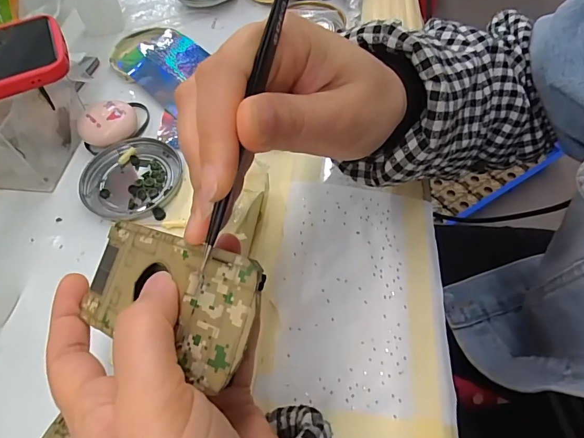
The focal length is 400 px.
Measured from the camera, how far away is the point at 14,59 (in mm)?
401

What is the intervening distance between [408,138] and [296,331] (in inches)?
5.27

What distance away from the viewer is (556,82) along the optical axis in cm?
27.1

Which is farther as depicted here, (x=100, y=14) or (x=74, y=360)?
(x=100, y=14)

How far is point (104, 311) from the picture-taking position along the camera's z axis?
179mm

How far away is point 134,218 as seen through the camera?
0.296 metres

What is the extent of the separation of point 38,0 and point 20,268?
307 mm

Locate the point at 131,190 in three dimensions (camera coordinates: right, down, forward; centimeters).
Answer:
(-12.8, -2.3, 30.8)

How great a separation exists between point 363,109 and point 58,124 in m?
0.272

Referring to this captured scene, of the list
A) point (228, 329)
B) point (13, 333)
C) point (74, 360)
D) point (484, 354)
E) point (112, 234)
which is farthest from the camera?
point (484, 354)

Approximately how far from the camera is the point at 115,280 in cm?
18.1

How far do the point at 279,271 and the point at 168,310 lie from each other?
136mm

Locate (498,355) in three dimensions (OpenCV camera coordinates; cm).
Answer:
(19.6, 12.9, 39.6)

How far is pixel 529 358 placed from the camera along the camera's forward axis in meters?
0.337

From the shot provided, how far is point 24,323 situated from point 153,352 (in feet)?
0.626

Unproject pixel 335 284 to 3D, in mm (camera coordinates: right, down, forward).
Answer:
(28, 43, 267)

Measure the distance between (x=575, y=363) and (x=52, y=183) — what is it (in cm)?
40.5

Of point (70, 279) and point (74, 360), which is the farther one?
point (70, 279)

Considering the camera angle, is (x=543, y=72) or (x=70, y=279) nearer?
(x=70, y=279)

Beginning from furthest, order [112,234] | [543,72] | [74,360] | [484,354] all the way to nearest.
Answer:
[484,354] > [543,72] > [112,234] > [74,360]

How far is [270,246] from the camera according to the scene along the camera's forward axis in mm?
281

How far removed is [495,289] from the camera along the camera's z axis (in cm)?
44.0

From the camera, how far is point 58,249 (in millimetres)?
287
